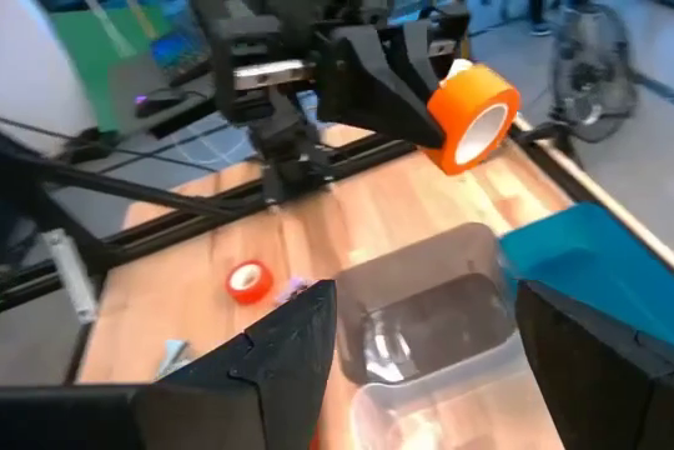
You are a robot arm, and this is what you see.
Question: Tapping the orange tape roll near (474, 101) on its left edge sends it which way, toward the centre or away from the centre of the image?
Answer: away from the centre

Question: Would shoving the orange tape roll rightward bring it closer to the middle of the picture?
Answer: no

